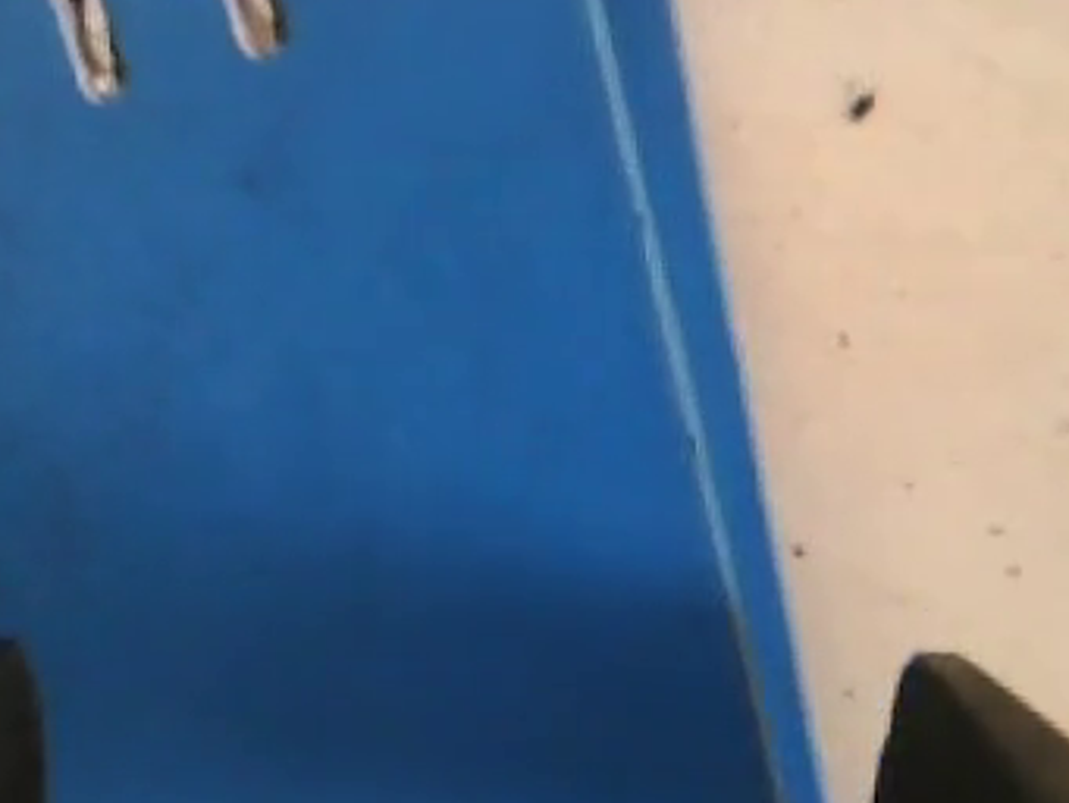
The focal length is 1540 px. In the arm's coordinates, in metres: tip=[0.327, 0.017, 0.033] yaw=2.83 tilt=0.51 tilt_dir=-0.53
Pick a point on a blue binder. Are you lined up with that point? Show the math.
Blue binder: pixel (173, 277)
Spot straight below the gripper: (593, 635)
Error right in the picture ≈ -0.045 m
Error up in the picture ≈ 0.029 m
Picture right, in the arm's axes = (cos(yaw), sin(yaw)) = (cos(2.83), sin(2.83)) = (-0.952, 0.307)
Picture up, in the arm's axes = (-sin(yaw), cos(yaw)) = (-0.307, -0.952)
Move = error right × picture right + error up × picture up = -0.045 × (-0.952, 0.307) + 0.029 × (-0.307, -0.952) = (0.034, -0.041) m
New position = tip + move = (0.327, 0.017) + (0.034, -0.041) = (0.361, -0.024) m
Distance to move = √(0.034² + (-0.041)²) = 0.053 m
Lined up (within 0.02 m)? 0.053 ≥ 0.02, so no
